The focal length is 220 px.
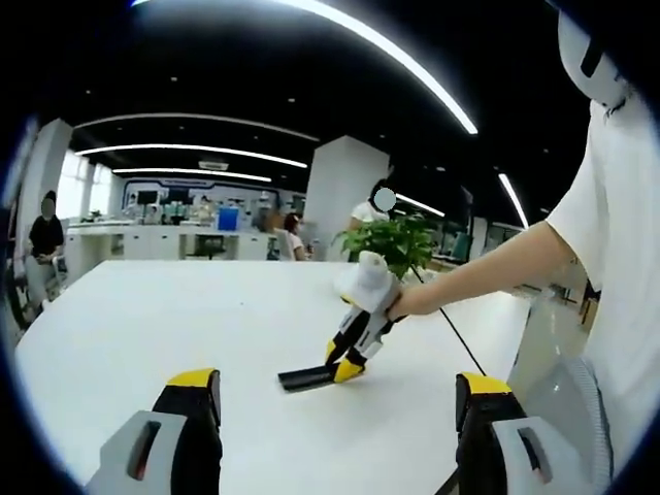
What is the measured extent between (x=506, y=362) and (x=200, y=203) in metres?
4.908

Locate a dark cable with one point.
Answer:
(462, 341)

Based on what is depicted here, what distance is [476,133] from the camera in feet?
6.031

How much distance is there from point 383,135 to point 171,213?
4.215m

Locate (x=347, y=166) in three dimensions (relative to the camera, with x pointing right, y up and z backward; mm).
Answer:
(85, 1360, -2842)

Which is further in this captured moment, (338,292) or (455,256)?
(455,256)

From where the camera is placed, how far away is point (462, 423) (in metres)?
0.065

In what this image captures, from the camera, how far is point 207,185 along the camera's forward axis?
376.1cm

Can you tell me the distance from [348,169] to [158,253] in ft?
8.675

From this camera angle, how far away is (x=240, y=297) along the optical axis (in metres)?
0.599

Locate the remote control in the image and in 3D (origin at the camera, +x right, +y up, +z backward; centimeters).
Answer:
(306, 377), at (-5.3, -17.9, -30.6)

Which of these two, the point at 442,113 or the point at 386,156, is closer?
the point at 442,113

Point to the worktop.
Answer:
(155,320)

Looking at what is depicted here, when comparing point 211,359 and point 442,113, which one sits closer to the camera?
point 211,359

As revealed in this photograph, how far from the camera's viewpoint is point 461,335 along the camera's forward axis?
53.3 cm

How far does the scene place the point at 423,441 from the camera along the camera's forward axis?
200 millimetres

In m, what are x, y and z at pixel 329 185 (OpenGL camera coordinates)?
(-0.167, 1.145, -3.034)

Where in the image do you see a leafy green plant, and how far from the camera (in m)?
(394, 242), 0.721 m

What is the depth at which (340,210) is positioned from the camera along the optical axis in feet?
9.464

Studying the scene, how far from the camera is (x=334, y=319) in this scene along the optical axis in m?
0.565

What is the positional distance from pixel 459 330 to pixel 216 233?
2666mm
